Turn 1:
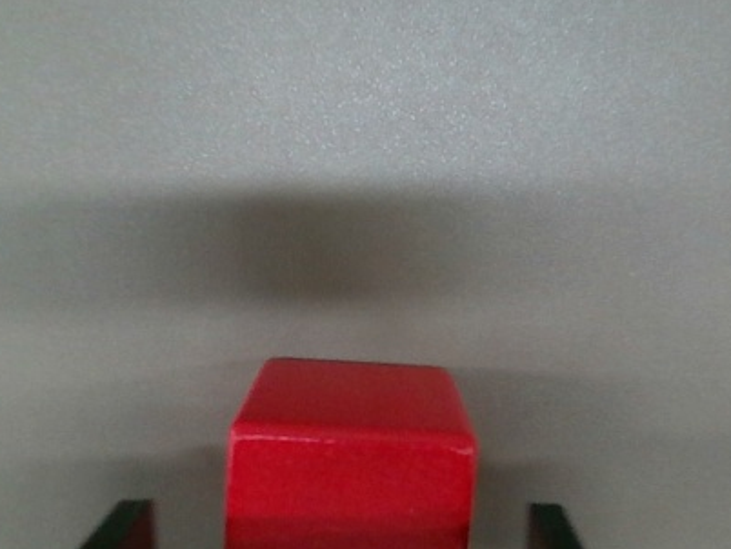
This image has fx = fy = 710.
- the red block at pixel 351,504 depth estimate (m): 0.143
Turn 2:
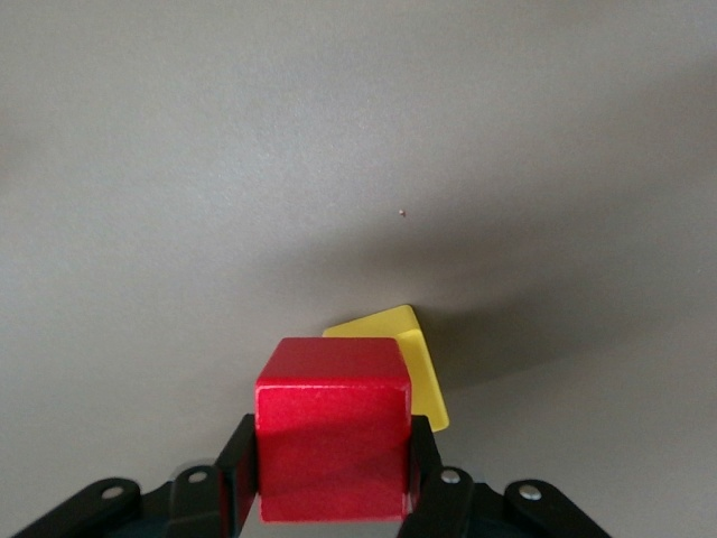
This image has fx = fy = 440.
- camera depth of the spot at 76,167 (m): 0.224
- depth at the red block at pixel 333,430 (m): 0.141
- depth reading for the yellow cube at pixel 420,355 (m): 0.194
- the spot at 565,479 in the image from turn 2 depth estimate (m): 0.256
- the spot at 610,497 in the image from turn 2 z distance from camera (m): 0.258
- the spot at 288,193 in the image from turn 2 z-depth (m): 0.226
